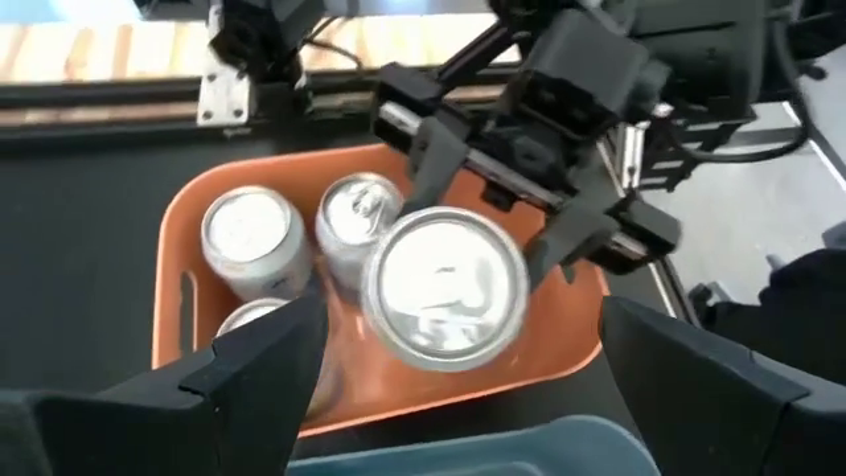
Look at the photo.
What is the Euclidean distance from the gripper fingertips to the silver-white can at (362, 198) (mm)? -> 193 mm.
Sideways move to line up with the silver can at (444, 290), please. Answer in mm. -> 4 mm to the left.
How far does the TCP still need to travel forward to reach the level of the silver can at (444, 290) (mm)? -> 47 mm.
